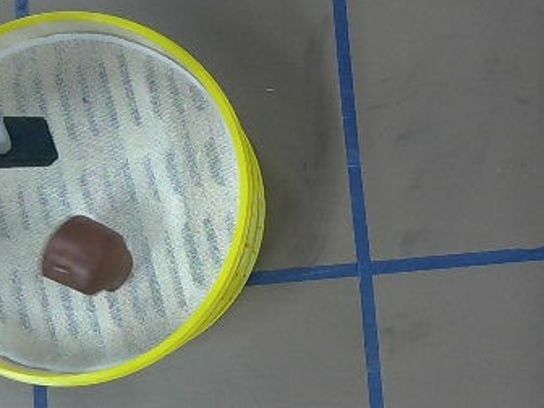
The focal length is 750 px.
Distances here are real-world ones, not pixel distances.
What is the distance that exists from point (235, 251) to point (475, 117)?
9.12 inches

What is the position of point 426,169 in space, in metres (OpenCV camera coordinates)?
(0.114, -0.026, 0.555)

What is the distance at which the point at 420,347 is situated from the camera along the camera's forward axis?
1.780ft

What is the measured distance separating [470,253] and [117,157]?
0.855 feet

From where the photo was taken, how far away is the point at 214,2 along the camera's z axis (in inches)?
22.60

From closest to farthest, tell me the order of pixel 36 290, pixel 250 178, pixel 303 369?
1. pixel 250 178
2. pixel 36 290
3. pixel 303 369

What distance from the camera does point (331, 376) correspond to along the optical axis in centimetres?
54.3

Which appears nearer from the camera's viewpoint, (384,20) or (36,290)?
(36,290)

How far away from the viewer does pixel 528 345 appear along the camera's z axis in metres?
0.54

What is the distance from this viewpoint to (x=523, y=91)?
1.826 feet

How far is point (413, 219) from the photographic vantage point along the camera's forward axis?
0.55m

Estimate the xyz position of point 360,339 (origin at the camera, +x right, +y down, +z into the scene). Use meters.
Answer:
(0.064, 0.098, 0.545)

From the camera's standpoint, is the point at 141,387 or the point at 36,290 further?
the point at 141,387

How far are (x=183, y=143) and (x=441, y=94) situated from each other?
8.05 inches

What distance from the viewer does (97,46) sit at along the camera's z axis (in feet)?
1.57

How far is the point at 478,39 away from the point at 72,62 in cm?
29.4

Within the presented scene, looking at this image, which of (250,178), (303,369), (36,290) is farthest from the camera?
(303,369)

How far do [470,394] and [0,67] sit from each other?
38.8 cm

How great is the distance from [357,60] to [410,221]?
0.13m

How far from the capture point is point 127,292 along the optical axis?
0.47 m

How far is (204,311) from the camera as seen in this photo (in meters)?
0.43

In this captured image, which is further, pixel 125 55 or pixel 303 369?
pixel 303 369

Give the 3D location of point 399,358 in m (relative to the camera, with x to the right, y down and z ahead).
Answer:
(0.092, 0.112, 0.542)
